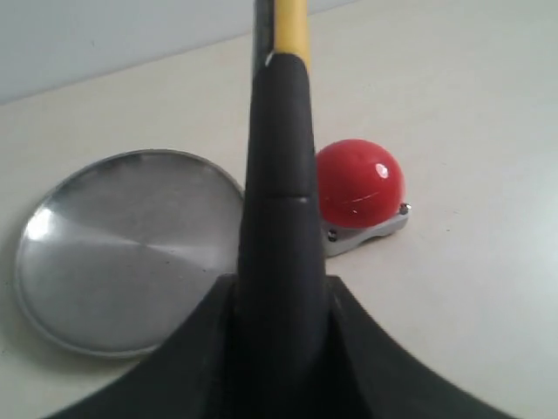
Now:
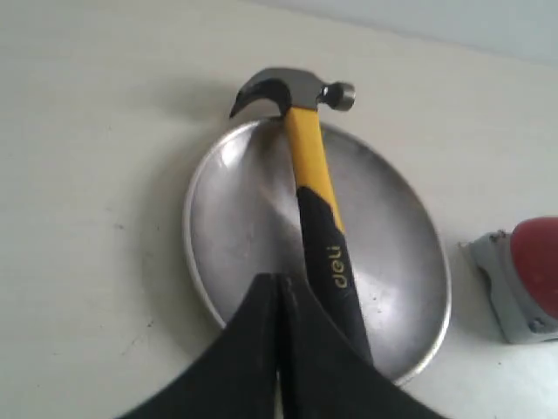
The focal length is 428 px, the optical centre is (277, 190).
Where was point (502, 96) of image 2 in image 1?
[332, 49]
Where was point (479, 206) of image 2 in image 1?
hidden
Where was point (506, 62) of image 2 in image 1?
[338, 14]
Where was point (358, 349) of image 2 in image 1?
on the gripper
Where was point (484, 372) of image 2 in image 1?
hidden
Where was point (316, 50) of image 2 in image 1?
[139, 90]
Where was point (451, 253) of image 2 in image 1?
hidden
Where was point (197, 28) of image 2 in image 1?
[31, 120]
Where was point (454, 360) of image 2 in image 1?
hidden
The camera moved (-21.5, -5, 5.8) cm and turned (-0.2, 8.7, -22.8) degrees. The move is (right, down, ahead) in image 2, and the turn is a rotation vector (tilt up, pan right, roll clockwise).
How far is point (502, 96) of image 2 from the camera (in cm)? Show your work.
Match in image 1: (332, 49)
Lens distortion: small
With the camera's turn undone = (332, 49) rotated by (0.2, -8.7, 22.8) degrees = (318, 69)
Disparity in x = 318 − 502 = -184 px
Pixels from centre = 318 − 277 = 41 px
Depth = (focal length × move right − pixels from centre × move ahead) / disparity = (428 × (-21.5) − 41 × 5.8) / (-184) = (-9202 − 237.8) / (-184) = -9439.8 / (-184) = 51.3 cm
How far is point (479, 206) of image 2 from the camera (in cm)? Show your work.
Match in image 1: hidden, so can't triangulate
Estimated depth ≈ 39.9 cm
